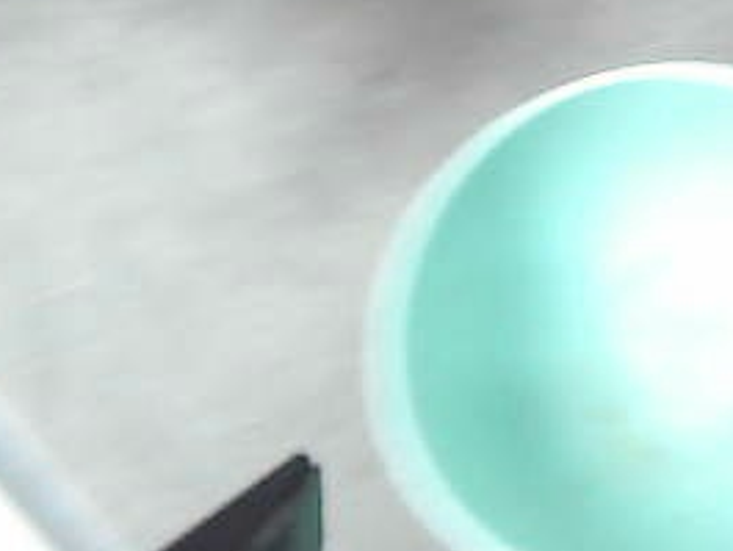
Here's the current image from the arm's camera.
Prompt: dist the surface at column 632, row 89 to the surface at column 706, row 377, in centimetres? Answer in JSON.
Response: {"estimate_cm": 7.7}

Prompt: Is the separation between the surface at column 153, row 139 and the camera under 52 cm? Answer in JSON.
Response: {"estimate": true}

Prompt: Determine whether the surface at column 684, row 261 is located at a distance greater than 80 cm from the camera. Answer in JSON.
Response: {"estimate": false}

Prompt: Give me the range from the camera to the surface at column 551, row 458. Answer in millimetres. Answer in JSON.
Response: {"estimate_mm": 300}

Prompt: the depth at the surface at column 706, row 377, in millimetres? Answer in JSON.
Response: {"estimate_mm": 300}

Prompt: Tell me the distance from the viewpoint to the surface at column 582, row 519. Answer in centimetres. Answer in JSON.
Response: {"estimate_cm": 28.2}

